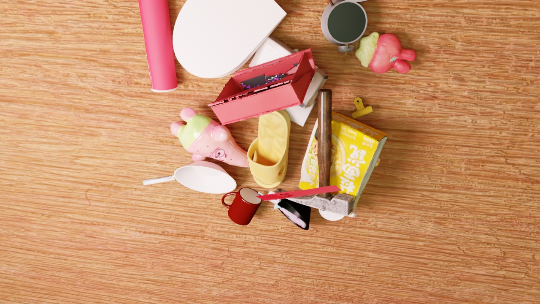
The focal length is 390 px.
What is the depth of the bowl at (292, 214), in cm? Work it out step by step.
Edges: (278, 208), (309, 219)
Physical size ≈ 9.4 cm
Apparent size = sqrt((309 - 278)^2 + (219 - 208)^2) = 33 px
Distance from the camera = focal length * physical size / apparent size = 390 * 9.4 / 33 = 111.1 cm
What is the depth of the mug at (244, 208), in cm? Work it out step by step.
Edges: (221, 201), (262, 201)
Physical size ≈ 11.7 cm
Apparent size = 262 - 221 = 41 px
Distance from the camera = focal length * physical size / apparent size = 390 * 11.7 / 41 = 111.3 cm
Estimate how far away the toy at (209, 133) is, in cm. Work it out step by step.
Edges: (171, 123), (248, 166)
Physical size ≈ 23.6 cm
Apparent size = sqrt((248 - 171)^2 + (166 - 123)^2) = 88 px
Distance from the camera = focal length * physical size / apparent size = 390 * 23.6 / 88 = 104.6 cm
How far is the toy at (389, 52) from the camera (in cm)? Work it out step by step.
Edges: (355, 53), (416, 54)
Physical size ≈ 14.1 cm
Apparent size = sqrt((416 - 355)^2 + (54 - 53)^2) = 61 px
Distance from the camera = focal length * physical size / apparent size = 390 * 14.1 / 61 = 90.1 cm
